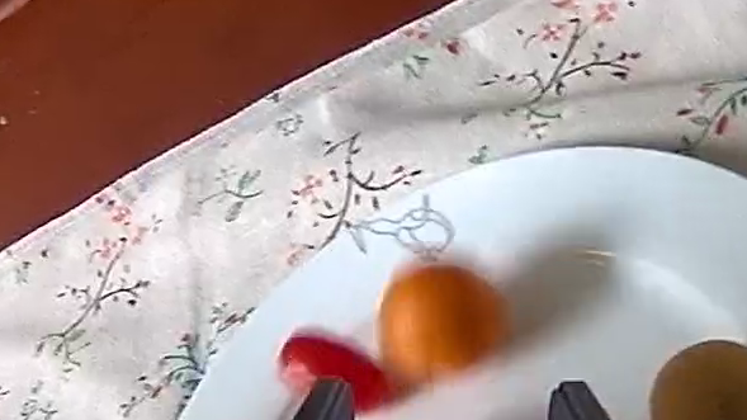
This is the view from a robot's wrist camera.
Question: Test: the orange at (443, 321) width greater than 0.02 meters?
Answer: Yep

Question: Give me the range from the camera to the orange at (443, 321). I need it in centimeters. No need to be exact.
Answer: Roughly 24 centimeters

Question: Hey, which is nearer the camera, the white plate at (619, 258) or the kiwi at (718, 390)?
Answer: The kiwi

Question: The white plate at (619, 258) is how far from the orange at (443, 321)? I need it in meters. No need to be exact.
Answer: Roughly 0.05 meters

